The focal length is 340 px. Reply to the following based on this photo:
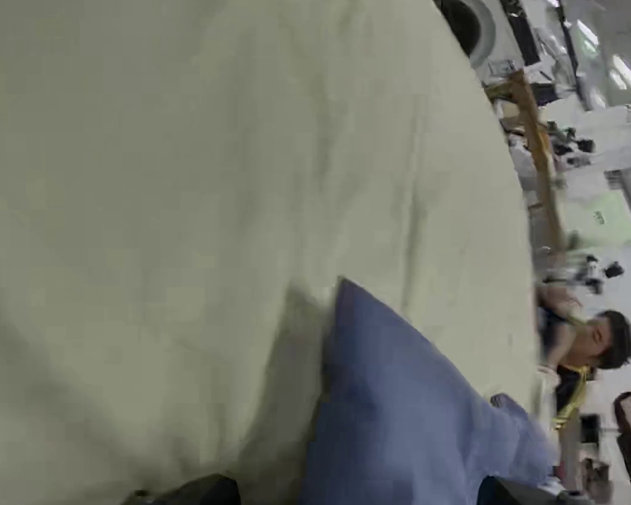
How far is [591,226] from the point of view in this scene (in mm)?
4138

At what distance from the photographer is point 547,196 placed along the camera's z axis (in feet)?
5.876

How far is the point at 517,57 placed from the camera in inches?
46.57

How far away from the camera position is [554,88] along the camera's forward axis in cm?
167.7

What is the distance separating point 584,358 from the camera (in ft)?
2.902

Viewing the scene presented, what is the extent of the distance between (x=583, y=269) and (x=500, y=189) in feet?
12.348

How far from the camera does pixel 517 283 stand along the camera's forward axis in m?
0.625

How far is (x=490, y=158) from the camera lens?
2.090 ft

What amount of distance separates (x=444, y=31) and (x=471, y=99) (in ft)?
0.574

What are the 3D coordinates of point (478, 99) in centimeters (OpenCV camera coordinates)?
(37.6, -39.0, 73.3)

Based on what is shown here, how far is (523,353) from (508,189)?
0.463m

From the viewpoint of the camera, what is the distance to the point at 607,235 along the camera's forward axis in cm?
389.8

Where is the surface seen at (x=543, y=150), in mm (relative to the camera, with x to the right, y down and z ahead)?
(1159, -600, 1516)

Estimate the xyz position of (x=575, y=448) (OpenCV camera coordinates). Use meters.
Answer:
(2.598, 1.839, 2.333)

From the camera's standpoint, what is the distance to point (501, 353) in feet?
1.374

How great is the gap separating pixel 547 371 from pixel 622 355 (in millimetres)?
430
